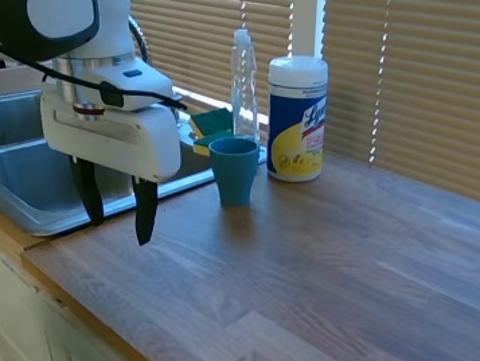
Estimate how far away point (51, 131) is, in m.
0.642
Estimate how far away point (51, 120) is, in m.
0.633
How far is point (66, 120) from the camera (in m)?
0.620
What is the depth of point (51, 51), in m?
0.464
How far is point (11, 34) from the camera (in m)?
0.436
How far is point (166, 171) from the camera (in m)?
0.565
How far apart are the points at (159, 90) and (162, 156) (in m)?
0.066
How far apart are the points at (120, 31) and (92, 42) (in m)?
0.034
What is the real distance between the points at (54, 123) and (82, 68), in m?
0.125
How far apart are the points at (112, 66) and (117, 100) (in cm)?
3.9
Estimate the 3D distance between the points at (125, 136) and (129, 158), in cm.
2.3
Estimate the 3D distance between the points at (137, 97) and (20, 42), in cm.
11.5
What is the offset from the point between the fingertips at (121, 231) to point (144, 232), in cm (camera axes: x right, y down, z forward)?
3.7, 0.3, -3.7
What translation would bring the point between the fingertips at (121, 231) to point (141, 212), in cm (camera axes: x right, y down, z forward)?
3.9, -1.9, -6.0
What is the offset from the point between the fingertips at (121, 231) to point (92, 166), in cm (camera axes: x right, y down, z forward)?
-3.2, -7.9, -2.0
